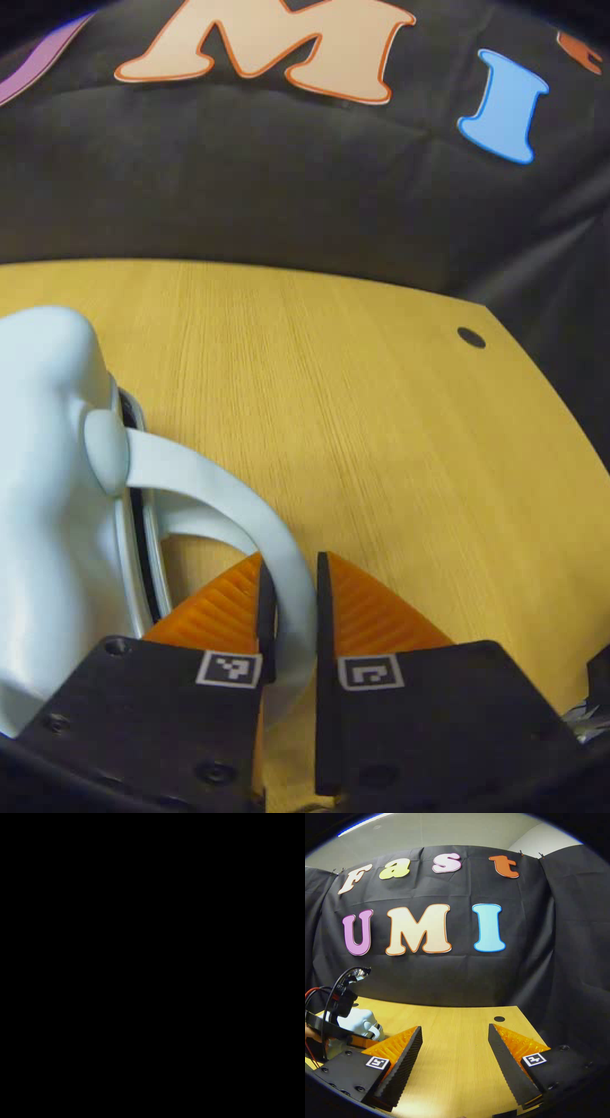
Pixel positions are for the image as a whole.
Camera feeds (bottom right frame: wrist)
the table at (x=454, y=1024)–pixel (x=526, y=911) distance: 84.2 centimetres
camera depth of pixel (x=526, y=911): 71.0 centimetres
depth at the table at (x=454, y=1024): 58.2 centimetres
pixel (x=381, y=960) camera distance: 70.9 centimetres
